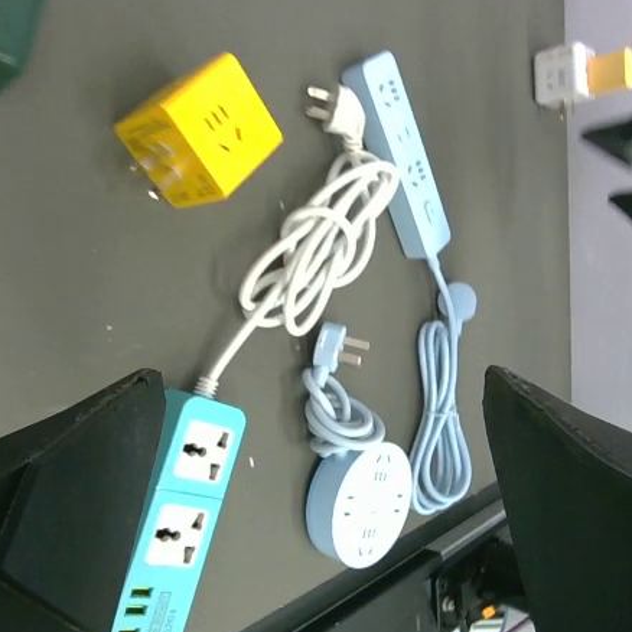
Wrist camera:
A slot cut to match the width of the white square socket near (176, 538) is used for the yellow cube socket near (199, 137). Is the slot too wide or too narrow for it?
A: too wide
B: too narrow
B
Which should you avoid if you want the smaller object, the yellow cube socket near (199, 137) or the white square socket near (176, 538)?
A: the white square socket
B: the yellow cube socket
B
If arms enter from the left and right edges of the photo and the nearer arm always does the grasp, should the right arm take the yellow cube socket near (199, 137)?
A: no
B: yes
A
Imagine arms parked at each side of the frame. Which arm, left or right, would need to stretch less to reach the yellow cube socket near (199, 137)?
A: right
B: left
B
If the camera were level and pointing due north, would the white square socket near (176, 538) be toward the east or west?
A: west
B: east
A
